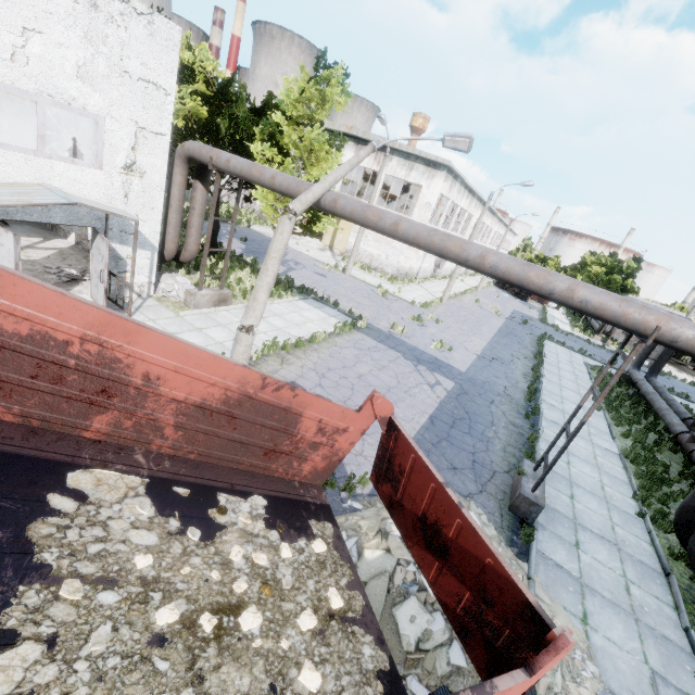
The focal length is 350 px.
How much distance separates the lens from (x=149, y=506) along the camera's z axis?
3.22 metres

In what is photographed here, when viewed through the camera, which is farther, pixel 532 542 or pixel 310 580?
pixel 532 542

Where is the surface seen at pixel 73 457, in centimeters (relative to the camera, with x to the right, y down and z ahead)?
(-255, 103, 323)

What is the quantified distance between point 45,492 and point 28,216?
9361 millimetres

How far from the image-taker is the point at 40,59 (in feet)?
25.4

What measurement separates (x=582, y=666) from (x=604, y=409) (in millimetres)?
15020

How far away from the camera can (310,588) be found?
3.63m

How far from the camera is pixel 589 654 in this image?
5781mm

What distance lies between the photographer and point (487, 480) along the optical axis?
364 inches

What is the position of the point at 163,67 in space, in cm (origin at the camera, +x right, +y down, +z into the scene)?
(-516, -783, 973)

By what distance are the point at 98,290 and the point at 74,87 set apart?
200 inches

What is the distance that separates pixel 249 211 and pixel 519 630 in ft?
136

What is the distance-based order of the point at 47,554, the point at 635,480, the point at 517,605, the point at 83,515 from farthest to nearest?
the point at 635,480 > the point at 517,605 > the point at 83,515 > the point at 47,554

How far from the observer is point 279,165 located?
15.9 meters

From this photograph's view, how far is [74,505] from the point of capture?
9.39 ft

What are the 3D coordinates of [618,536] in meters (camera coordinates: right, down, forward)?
(6.94, 4.85, 8.90)

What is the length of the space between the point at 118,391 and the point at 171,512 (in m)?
1.28

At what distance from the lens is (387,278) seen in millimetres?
29469

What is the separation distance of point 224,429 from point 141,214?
10093 mm

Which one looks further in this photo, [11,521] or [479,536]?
[479,536]

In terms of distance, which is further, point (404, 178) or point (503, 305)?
point (503, 305)

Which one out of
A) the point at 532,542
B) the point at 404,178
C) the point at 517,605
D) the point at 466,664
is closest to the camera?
the point at 517,605

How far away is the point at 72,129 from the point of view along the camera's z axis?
74.6 ft
